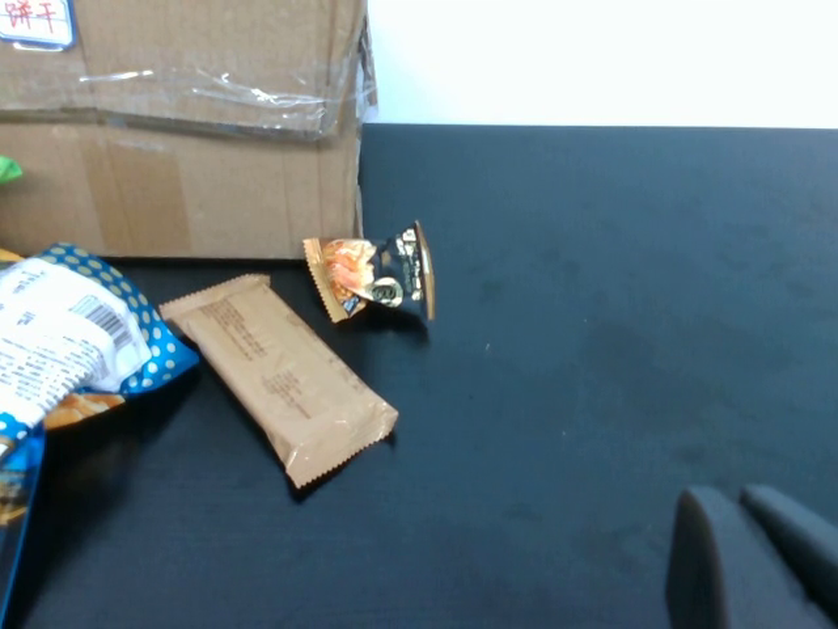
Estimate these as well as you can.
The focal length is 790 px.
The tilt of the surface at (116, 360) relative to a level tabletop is 76°.
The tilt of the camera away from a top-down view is 50°.
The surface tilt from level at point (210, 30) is 88°.
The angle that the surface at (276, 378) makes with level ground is 1°.
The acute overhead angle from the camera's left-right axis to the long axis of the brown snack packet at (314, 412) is 52°.
